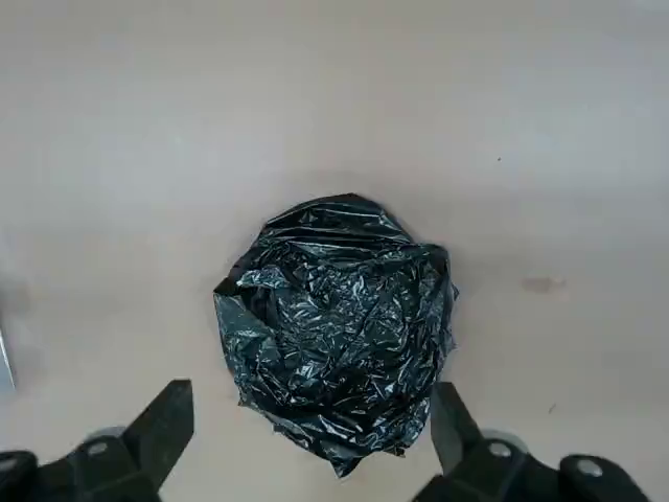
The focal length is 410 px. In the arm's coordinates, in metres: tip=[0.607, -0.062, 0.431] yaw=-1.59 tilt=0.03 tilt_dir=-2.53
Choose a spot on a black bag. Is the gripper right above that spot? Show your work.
Black bag: at (336, 305)
Where the gripper would land: (329, 250)
Offset right in the image: about 0.009 m
Offset up in the image: about -0.084 m
Image right, in the arm's axes = (cos(yaw), sin(yaw)) = (cos(-1.59), sin(-1.59)) = (-0.019, -1.000)
Image up, in the arm's axes = (-sin(yaw), cos(yaw)) = (1.000, -0.019)
Move = offset right * image right + offset up * image up = 0.009 * (-0.019, -1.000) + (-0.084) * (1.000, -0.019) = (-0.084, -0.007) m
New position = tip + move = (0.607, -0.062) + (-0.084, -0.007) = (0.523, -0.069) m
Length of the move = sqrt((-0.084)^2 + (-0.007)^2) = 0.084 m
Lined up (within 0.02 m)? 0.084 >= 0.02, so no
